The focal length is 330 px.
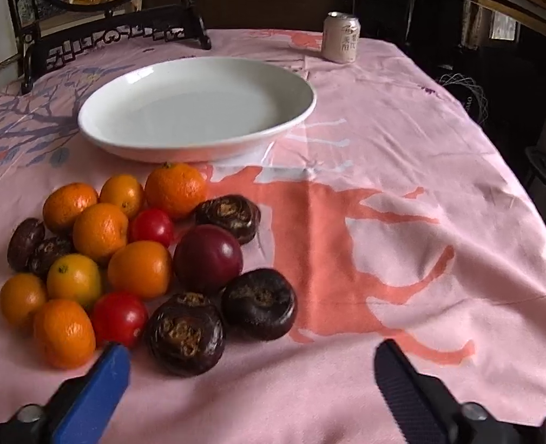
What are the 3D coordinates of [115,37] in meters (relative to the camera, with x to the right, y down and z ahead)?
(-0.317, -0.394, 0.562)

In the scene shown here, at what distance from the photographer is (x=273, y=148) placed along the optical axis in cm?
30.8

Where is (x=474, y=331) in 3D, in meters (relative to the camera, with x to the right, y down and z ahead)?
(0.126, 0.064, 0.171)

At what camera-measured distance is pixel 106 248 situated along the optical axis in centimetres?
18.4

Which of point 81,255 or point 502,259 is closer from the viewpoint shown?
point 81,255

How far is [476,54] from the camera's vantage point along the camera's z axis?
1924 mm

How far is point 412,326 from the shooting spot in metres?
0.174

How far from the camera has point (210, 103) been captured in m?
0.369

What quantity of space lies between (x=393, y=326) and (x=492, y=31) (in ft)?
9.558

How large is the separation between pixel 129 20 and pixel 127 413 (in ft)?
2.265

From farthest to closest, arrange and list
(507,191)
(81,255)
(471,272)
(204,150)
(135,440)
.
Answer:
(507,191) > (204,150) > (471,272) > (81,255) > (135,440)

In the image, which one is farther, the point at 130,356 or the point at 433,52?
the point at 433,52

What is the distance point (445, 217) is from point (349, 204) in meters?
0.084

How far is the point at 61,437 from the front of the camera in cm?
5.3

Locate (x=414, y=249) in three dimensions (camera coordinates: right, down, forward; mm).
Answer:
(100, 18, 220)

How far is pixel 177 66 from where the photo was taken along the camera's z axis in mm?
411

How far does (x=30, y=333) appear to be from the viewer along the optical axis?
155 millimetres

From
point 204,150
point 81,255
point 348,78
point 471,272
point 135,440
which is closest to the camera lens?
point 135,440

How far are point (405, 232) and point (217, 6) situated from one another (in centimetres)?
126.6

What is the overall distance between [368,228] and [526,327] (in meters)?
0.139

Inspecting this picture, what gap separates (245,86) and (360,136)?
16.5cm

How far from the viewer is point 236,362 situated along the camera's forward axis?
0.525 feet

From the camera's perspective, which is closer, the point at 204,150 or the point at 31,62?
the point at 204,150
